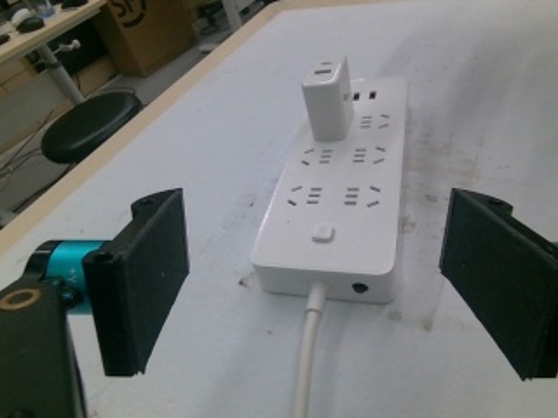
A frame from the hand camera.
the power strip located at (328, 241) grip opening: 0.084 m
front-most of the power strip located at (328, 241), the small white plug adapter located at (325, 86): The power strip
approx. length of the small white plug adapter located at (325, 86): 0.059 m
